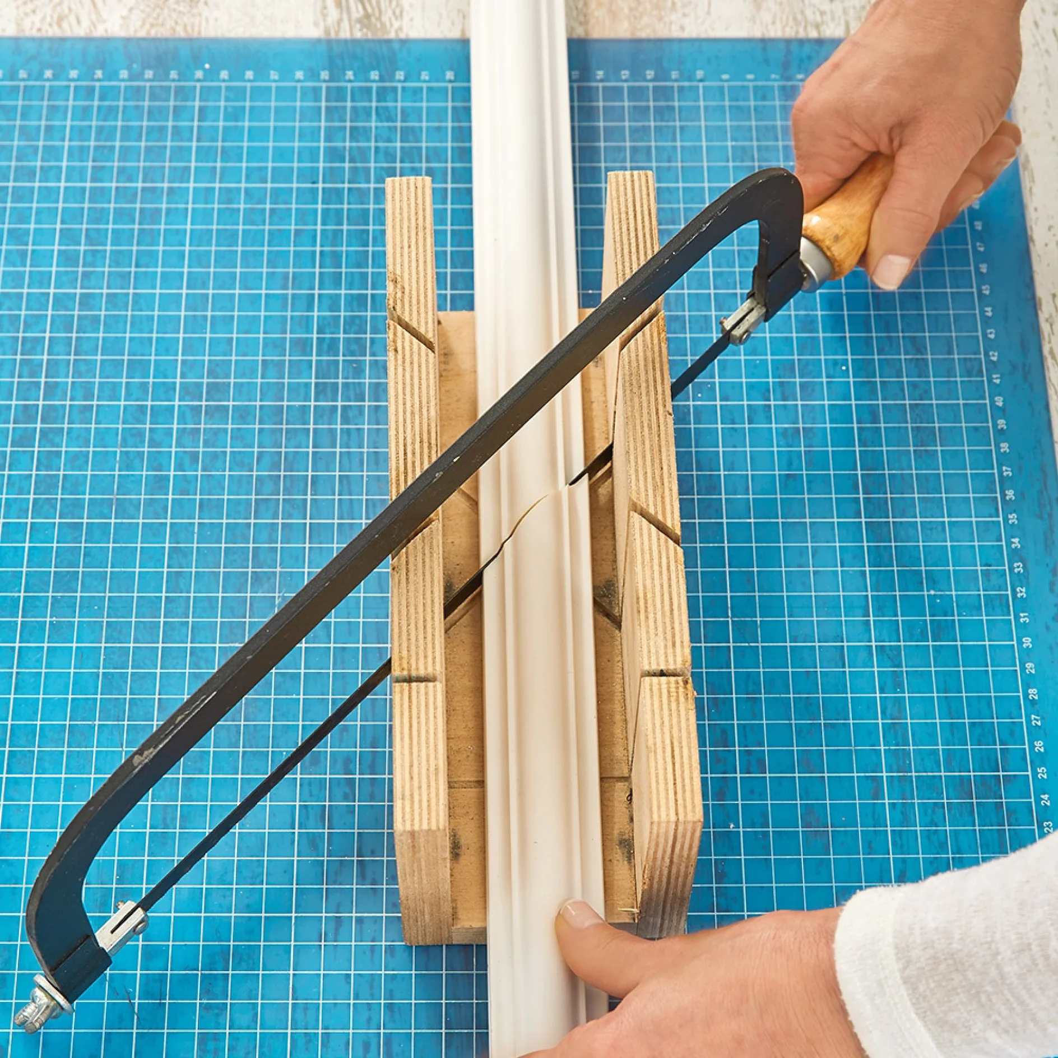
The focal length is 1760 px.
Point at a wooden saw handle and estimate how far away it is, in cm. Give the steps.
Location: (849, 215)
Edges: (831, 277), (881, 154)
Span in pixels = √((881 − 831)² + (277 − 154)²) = 133 px
Actual span ≈ 5.1 cm
Distance = focal length × actual span ÷ span in pixels = 1760 × 5.1 ÷ 133 = 67.5 cm
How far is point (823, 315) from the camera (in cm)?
75.1
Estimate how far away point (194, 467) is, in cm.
72.3
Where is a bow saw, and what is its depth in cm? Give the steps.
Location: (396, 524)
Edges: (15, 1019), (878, 156)
Span in pixels = √((878 − 15)² + (1019 − 156)²) = 1220 px
Actual span ≈ 40.1 cm
Distance = focal length × actual span ÷ span in pixels = 1760 × 40.1 ÷ 1220 = 57.8 cm
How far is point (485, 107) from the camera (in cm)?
72.6
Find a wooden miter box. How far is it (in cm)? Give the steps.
Location: (619, 590)
Edges: (423, 178), (608, 918)
Span in pixels = √((608 − 423)² + (918 − 178)²) = 763 px
Actual span ≈ 25.8 cm
Distance = focal length × actual span ÷ span in pixels = 1760 × 25.8 ÷ 763 = 59.5 cm
